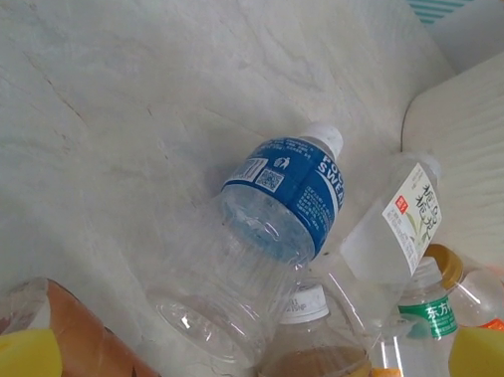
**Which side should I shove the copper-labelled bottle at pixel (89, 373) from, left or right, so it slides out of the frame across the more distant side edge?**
left

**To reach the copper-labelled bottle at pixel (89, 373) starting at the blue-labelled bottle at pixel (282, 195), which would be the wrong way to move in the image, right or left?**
right

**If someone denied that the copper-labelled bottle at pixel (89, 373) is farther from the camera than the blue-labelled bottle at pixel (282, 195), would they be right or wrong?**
right

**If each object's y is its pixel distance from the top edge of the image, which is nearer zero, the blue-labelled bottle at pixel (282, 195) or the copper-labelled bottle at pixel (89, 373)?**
the blue-labelled bottle

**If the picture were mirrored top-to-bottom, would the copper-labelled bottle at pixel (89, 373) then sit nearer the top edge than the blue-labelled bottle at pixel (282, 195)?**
yes

